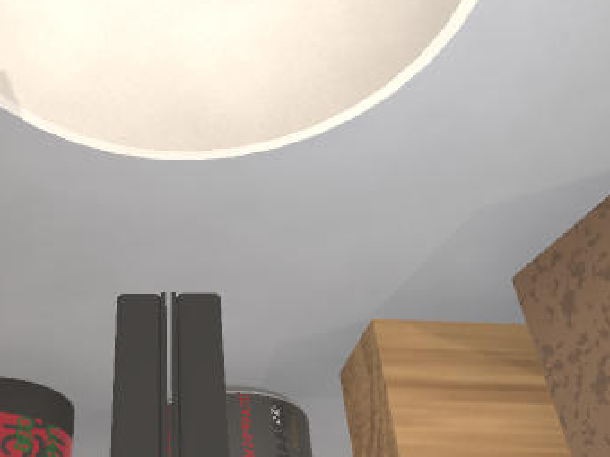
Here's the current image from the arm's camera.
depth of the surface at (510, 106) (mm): 218
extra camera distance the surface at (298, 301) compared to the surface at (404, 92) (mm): 80
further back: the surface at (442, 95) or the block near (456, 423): block near (456, 423)
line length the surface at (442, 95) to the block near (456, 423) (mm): 126
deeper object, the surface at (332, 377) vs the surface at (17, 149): surface at (332, 377)
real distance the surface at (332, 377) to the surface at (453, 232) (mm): 105
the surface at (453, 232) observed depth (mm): 263
